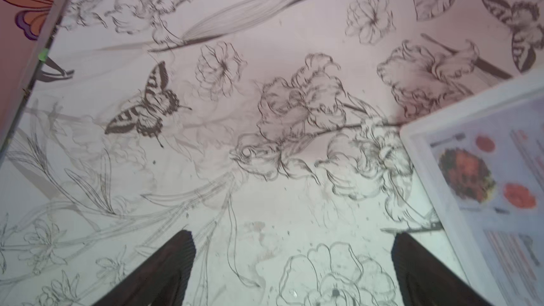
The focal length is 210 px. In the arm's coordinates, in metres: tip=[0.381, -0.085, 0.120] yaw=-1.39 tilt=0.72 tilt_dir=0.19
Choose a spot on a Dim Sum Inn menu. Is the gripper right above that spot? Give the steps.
Dim Sum Inn menu: pixel (515, 176)
Where the gripper would land: (295, 210)
Gap right in the image: about 0.139 m
Gap up in the image: about 0.027 m
Image right, in the arm's axes = (cos(yaw), sin(yaw)) = (cos(-1.39), sin(-1.39)) = (0.180, -0.984)
Image up, in the arm's axes = (-sin(yaw), cos(yaw)) = (0.984, 0.180)
Move = gap right * image right + gap up * image up = 0.139 * (0.180, -0.984) + 0.027 * (0.984, 0.180) = (0.052, -0.132) m
Goal = tip + move = (0.381, -0.085) + (0.052, -0.132) = (0.433, -0.217) m
Distance to move = sqrt(0.052^2 + (-0.132)^2) = 0.142 m
Lined up (within 0.02 m)? 0.142 >= 0.02, so no
